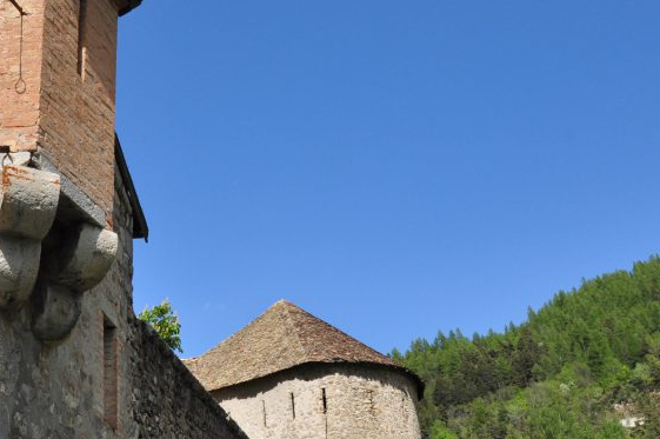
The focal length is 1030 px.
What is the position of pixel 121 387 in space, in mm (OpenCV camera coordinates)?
(-1946, 1571, 9538)

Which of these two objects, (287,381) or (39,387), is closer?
(39,387)

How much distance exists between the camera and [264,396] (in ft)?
93.1

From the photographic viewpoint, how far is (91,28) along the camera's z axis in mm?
7902

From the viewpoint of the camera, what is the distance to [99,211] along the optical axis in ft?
23.8

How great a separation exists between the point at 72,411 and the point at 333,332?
22.2m

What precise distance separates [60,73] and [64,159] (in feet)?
2.18

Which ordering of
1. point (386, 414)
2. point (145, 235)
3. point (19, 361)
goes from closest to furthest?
point (19, 361), point (145, 235), point (386, 414)

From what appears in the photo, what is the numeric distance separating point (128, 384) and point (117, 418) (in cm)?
100

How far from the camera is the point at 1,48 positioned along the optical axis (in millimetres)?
6926

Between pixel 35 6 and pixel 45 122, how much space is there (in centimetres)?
92

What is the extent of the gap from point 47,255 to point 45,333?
54cm

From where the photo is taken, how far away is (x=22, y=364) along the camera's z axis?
22.3 feet

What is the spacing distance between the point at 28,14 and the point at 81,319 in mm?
2433

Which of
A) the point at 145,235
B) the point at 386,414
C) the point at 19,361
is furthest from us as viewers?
the point at 386,414

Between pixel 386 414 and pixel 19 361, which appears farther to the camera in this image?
pixel 386 414

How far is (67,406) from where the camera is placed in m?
7.50

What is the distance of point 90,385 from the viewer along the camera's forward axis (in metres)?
8.10

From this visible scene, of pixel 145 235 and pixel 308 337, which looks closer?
pixel 145 235

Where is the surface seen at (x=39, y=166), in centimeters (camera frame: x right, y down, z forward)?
(-189, -34, 661)

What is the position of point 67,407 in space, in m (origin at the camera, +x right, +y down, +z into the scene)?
(-1.93, 1.38, 7.49)

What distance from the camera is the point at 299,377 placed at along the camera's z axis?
91.3ft

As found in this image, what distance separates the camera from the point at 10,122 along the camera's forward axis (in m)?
6.67
